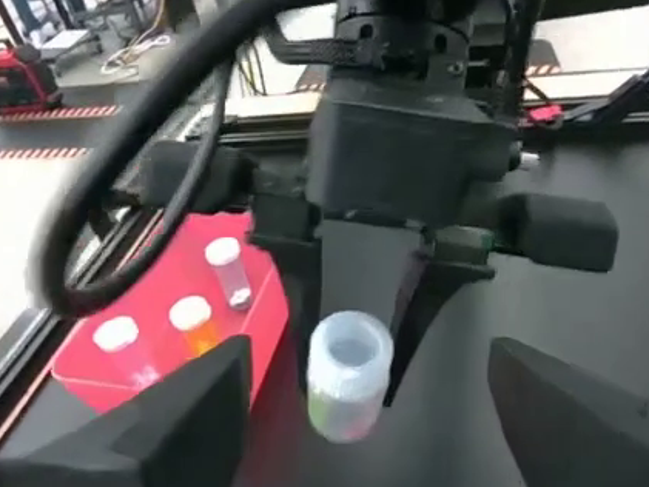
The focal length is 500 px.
Q: To bring the small bottle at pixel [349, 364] to the white cap at pixel [191, 310], should the robot move it toward the left or the right side of the image? Return JSON.
A: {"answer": "left"}
Q: If the fingers spread to 2.7 inches, is the small bottle narrow enough for them? Return JSON.
A: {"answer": true}
Q: If the gripper picked up the small bottle, would it bring it closer to the camera or farther from the camera to place it at the white cap at pixel [191, 310]? Return JSON.
A: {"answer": "farther"}
